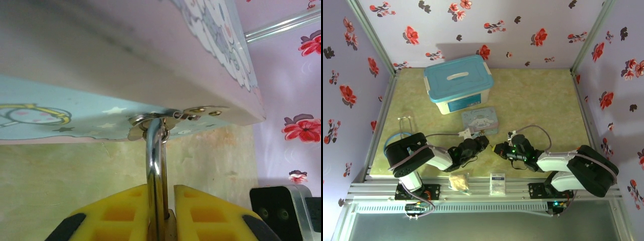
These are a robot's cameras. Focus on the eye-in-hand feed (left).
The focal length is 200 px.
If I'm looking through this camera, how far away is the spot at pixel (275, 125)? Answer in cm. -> The spot at pixel (275, 125) sits 61.8 centimetres from the camera.
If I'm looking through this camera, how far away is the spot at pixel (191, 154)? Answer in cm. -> The spot at pixel (191, 154) sits 22.7 centimetres from the camera.
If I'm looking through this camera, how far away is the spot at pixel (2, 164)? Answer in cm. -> The spot at pixel (2, 164) sits 8.1 centimetres from the camera.
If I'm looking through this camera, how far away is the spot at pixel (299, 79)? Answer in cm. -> The spot at pixel (299, 79) sits 61.4 centimetres from the camera.
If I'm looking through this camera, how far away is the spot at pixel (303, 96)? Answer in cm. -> The spot at pixel (303, 96) sits 59.6 centimetres from the camera.
